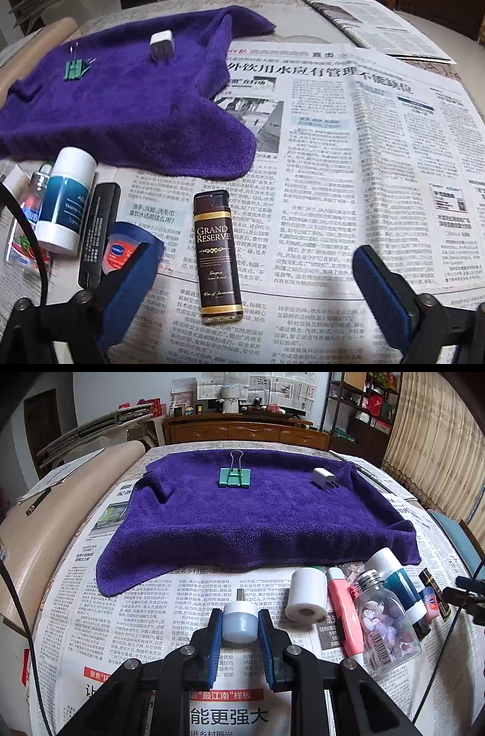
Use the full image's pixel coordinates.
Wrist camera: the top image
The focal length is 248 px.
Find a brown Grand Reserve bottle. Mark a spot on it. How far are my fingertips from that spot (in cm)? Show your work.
Where the fingertips would meet: at (256, 245), depth ~ 12.9 cm
Brown Grand Reserve bottle: at (219, 251), depth ~ 13.3 cm
Ahead = object depth - fingertip depth = 13.3 - 12.9 = 0.4 cm
Right of the fingertips ~ -2.1 cm
Down from the fingertips ~ 0.4 cm
Straight-line distance = sqrt(ahead**2 + right**2 + down**2) = sqrt(0.4**2 + (-2.1)**2 + 0.4**2) = 2.2 cm
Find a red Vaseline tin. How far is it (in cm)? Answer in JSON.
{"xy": [122, 251], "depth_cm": 12.3}
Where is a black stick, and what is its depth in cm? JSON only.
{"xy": [100, 233], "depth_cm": 13.7}
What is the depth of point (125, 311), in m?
0.069
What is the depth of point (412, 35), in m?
0.306
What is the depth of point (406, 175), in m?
0.163
